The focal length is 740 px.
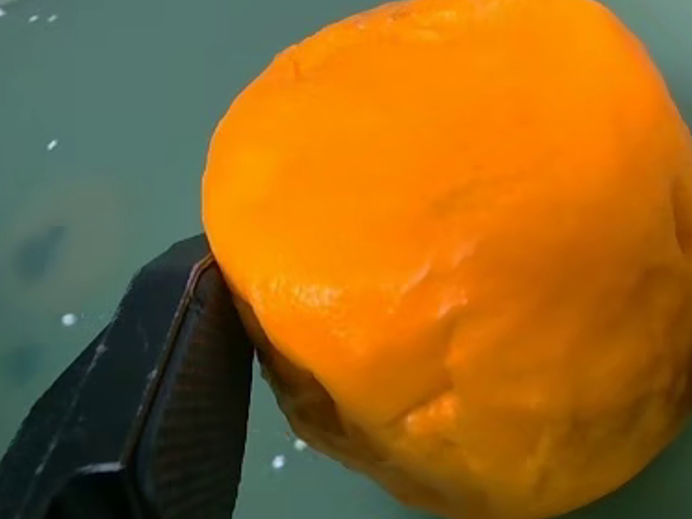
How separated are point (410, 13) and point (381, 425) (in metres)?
0.048

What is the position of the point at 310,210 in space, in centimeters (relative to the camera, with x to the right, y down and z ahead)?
(-0.3, -0.5, 7.4)

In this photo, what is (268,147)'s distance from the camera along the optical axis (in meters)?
0.079

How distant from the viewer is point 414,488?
3.14 inches

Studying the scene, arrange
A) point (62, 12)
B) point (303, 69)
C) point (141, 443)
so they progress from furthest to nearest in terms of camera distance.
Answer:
point (62, 12)
point (303, 69)
point (141, 443)

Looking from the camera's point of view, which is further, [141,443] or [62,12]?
[62,12]

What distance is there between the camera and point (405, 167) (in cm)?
7.1

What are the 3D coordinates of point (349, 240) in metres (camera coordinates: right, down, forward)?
(0.000, -0.002, 0.071)

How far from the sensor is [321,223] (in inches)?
2.87

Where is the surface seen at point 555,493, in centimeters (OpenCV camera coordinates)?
(2.2, 2.4, 7.7)

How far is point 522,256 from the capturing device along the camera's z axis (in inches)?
2.67

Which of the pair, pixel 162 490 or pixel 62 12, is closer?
pixel 162 490

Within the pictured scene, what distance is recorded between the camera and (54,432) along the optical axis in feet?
0.212

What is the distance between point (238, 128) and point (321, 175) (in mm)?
15

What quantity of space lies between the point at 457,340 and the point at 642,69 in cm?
3.6

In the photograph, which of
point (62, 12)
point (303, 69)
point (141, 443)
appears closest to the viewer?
point (141, 443)

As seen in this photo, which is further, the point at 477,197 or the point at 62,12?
the point at 62,12

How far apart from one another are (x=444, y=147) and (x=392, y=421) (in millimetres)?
27

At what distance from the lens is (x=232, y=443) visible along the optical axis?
8.3 cm

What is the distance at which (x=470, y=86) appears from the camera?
0.244 feet

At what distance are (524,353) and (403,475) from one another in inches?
0.76

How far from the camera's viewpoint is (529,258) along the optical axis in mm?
68
